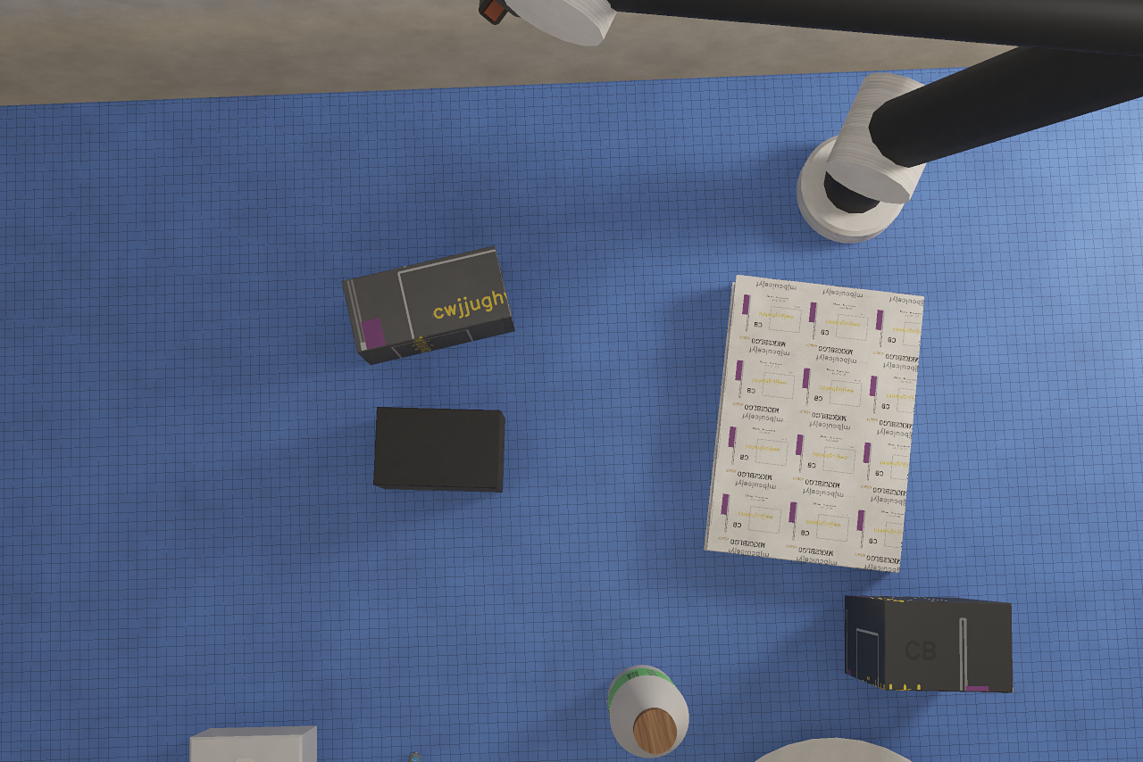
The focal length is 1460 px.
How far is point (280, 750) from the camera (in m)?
1.173
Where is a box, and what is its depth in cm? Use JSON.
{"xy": [439, 449], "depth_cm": 120.0}
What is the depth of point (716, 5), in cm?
85.3
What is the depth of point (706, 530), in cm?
126.0
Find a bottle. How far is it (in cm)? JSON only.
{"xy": [646, 712], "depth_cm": 101.6}
